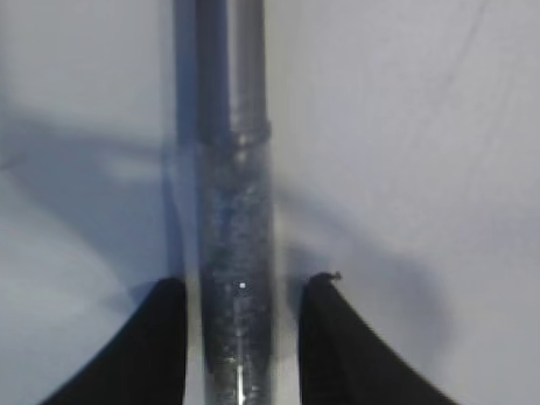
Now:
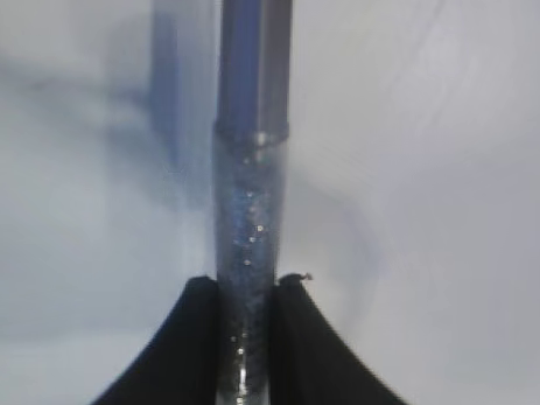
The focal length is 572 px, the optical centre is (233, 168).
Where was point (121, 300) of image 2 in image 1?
hidden
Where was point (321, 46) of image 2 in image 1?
[337, 88]
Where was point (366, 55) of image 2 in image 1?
[390, 95]
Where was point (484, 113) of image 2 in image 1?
[531, 150]
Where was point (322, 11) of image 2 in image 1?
[336, 49]
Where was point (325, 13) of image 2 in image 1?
[340, 52]
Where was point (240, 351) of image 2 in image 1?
moved
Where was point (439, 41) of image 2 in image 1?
[473, 73]
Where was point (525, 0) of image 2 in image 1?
out of view
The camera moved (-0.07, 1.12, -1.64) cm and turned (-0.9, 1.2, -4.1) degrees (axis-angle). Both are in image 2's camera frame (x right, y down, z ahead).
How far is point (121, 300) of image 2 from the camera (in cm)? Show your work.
In image 1: hidden, so can't triangulate
Estimated depth ≈ 14.4 cm
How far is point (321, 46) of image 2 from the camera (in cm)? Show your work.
In image 1: (337, 88)
Lens distortion: small
Corrected for the turn = (337, 88) rotated by (0.9, -1.2, 4.1) degrees = (331, 86)
Parallax in y = 86 - 46 = 40 px
Pixels from centre = 86 - 168 = -82 px
Depth = (focal length * move down - pixels from centre * move ahead) / parallax = (572 * 1.12 - (-82) * (-1.64)) / 40 = (640.64 - 134.48) / 40 = 506.16 / 40 = 12.7 cm
